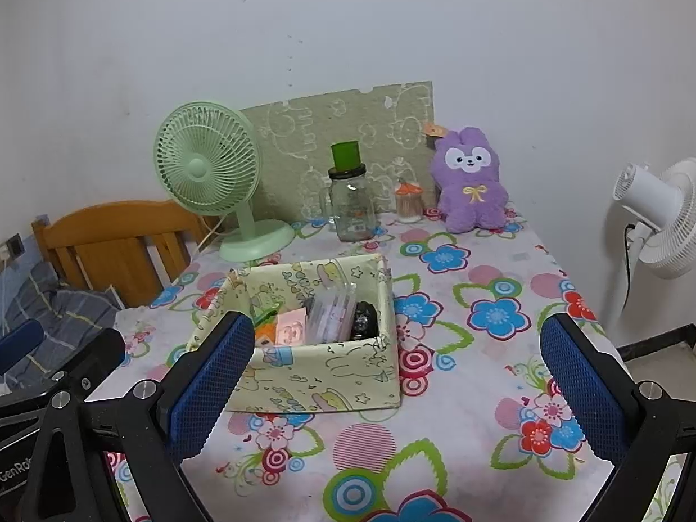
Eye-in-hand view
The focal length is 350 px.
If the white floor fan were knocked straight sideways toward the closer of the photo's left and right edges, which edge would it head for, left or right?
right
To bring the purple plush bunny toward the white floor fan, should the gripper drag it rightward in the image?
yes
